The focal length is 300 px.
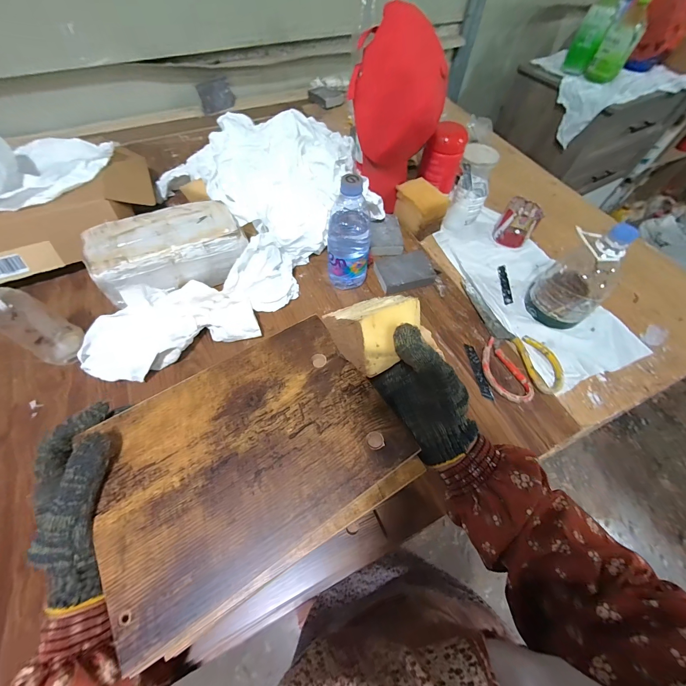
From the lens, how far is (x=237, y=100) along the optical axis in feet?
3.202

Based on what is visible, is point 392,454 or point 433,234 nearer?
point 392,454

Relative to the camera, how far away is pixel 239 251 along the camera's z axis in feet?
1.721

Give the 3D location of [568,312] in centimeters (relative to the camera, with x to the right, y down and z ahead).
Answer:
(37.9, -5.1, 50.9)

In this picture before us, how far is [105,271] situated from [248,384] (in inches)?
13.43

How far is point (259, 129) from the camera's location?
0.580m

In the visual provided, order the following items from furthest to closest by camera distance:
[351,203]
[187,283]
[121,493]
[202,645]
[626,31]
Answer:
[626,31] > [187,283] > [351,203] > [202,645] > [121,493]

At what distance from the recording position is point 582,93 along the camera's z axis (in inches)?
39.34

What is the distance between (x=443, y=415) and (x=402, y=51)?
0.500m

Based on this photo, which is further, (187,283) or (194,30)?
(194,30)

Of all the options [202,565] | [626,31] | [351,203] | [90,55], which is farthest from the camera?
[626,31]

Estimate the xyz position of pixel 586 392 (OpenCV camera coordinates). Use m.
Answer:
(0.385, 0.079, 0.479)

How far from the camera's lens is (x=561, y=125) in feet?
3.494

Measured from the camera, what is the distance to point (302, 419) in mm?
279

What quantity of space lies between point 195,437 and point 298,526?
0.117 metres

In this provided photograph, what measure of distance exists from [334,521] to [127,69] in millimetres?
1252

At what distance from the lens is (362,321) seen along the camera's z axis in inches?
9.21

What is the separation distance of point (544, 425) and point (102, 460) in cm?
53.5

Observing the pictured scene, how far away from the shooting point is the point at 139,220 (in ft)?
1.634

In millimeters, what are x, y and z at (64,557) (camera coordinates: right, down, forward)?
(-204, 158, 222)

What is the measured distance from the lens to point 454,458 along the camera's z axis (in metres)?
0.267

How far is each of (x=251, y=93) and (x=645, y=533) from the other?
211.4cm
